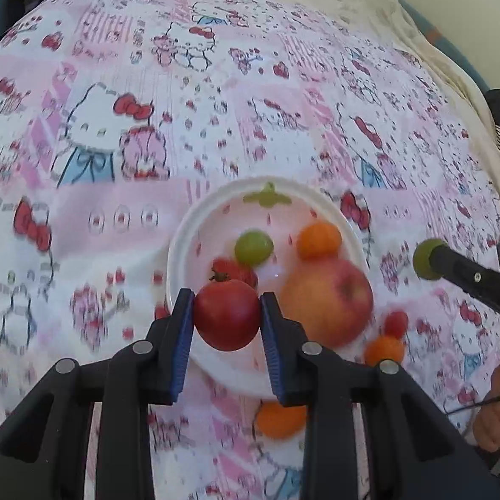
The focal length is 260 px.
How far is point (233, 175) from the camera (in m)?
0.244
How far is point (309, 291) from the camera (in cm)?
18.1
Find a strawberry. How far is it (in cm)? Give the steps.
Location: (225, 269)
Endpoints: (211, 267), (256, 276)
Span in the image = √((256 − 211)² + (276 − 267)²) = 46 px
True span ≈ 3.7 cm
Depth = focal length × true span ÷ span in the image = 260 × 3.7 ÷ 46 = 20.9 cm
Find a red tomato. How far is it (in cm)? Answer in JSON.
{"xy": [227, 315], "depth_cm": 10.6}
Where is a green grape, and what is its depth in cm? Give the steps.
Location: (253, 248)
Endpoints: (239, 262), (267, 234)
Span in the image = √((267 − 239)² + (262 − 234)²) = 40 px
True span ≈ 3.3 cm
Depth = focal length × true span ÷ span in the image = 260 × 3.3 ÷ 40 = 21.4 cm
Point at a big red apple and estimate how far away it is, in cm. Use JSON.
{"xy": [326, 294], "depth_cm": 17.3}
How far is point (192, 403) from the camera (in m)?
0.174
